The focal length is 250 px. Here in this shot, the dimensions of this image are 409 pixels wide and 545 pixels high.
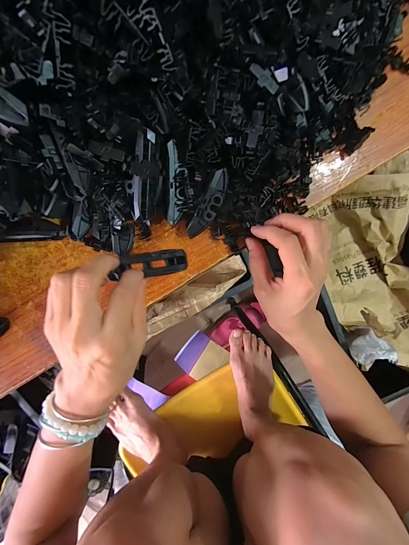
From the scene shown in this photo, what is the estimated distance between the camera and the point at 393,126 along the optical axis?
0.890 feet

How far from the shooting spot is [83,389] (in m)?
0.203

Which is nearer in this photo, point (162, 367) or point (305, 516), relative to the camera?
point (305, 516)

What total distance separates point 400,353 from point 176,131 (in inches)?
25.17

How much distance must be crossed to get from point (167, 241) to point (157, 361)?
0.700 metres

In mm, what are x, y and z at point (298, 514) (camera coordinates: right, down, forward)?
(61, 159, 164)

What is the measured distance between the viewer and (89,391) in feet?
0.665

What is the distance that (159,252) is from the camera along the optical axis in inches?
9.09

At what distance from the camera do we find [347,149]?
0.266 m

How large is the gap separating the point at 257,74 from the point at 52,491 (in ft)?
1.311

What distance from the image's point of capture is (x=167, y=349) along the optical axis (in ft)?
2.849

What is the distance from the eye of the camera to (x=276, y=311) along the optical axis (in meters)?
0.244

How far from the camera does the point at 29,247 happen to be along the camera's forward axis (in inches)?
9.99

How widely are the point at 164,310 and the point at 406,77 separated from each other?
463mm

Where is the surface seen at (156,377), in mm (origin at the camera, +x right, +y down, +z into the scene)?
(-165, 359, 860)

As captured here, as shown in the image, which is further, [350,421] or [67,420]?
[350,421]

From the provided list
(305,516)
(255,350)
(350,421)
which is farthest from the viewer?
(255,350)

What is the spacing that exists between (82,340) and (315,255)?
7.76 inches

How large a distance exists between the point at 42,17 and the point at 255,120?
0.146 meters

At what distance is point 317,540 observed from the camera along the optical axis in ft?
0.492

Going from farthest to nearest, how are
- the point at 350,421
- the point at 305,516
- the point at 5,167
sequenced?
the point at 350,421 → the point at 5,167 → the point at 305,516

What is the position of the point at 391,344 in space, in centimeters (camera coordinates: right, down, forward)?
(41.3, 15.9, 55.7)

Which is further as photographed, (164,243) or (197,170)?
(164,243)
